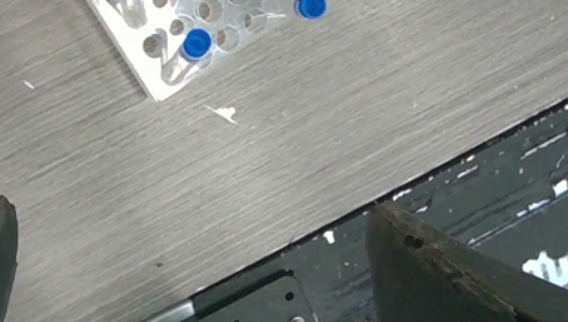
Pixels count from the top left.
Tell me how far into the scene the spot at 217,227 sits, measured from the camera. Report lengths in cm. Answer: Maybe 41.7 cm.
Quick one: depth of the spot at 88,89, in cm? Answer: Approximately 37.4 cm.
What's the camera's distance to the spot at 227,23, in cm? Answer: Around 36.8 cm.
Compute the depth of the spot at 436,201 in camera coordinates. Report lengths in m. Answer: I'd say 0.462 m.
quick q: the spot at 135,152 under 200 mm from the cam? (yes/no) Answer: no
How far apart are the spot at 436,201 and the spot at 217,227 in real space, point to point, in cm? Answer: I get 15.5 cm.
